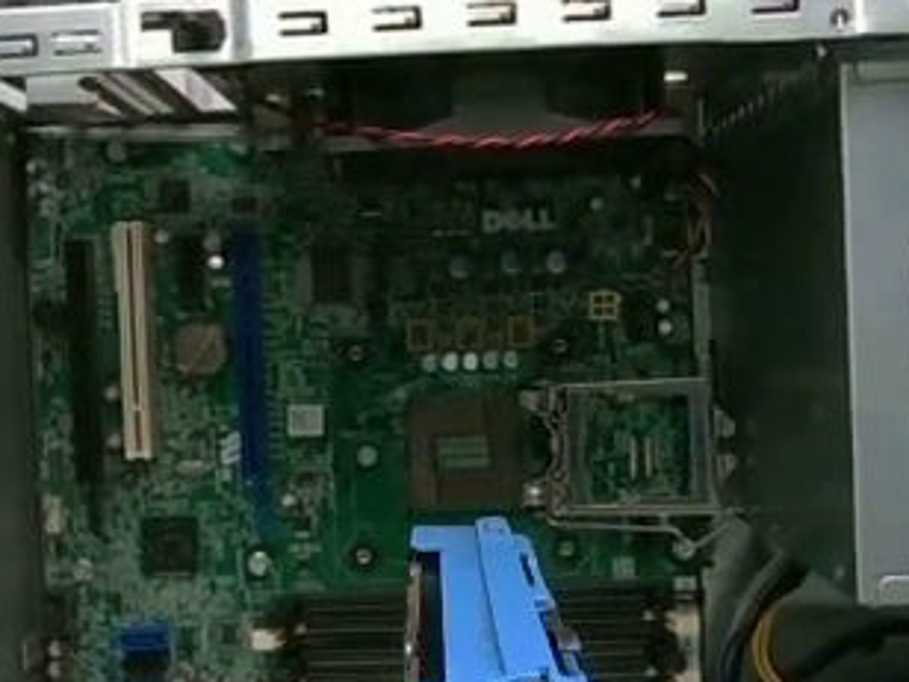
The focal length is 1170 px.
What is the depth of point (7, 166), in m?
0.421
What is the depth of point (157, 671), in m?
0.432
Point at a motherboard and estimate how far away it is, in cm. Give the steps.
Pixel: (305, 352)
Edge pixels: (38, 456), (719, 423)
Apparent size = sqrt((719 - 38)^2 + (456 - 423)^2) = 682 px
True size: about 24.8 cm
Depth = focal length * true size / apparent size = 1170 * 24.8 / 682 = 42.5 cm
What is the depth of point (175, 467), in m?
0.431
